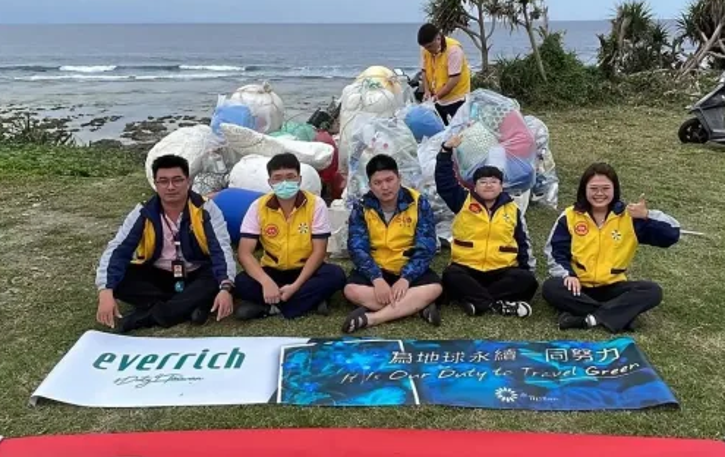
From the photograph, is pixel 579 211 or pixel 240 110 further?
pixel 240 110

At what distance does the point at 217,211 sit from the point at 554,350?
6.67ft

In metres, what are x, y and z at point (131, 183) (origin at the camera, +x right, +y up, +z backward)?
(-2.36, 0.46, -7.53)

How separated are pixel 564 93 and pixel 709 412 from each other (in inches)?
392

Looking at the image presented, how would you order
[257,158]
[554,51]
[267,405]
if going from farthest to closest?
1. [554,51]
2. [257,158]
3. [267,405]

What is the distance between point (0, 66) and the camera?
41.8 meters

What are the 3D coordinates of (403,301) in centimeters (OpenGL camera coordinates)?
(23, -41, -405)

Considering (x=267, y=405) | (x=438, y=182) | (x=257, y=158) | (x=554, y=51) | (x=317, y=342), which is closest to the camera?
(x=267, y=405)

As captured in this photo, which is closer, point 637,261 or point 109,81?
point 637,261

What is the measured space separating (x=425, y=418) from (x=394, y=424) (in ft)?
0.46

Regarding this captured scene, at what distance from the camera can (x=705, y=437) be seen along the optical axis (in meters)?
2.86

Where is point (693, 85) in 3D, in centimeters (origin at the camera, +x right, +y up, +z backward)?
(597, 258, -1271)

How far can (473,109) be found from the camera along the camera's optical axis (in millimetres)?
5785

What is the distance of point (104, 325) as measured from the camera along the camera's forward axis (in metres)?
4.12

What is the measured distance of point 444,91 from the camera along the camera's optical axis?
7.26 metres

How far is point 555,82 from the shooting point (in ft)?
41.0

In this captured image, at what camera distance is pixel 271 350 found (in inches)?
145

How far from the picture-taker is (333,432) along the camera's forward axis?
2.83 m

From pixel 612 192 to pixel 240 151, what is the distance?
3.30 m

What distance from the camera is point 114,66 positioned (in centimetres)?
4156

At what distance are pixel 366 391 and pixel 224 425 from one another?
633 mm

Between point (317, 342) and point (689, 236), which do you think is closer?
point (317, 342)

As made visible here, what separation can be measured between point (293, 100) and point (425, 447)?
2112 centimetres
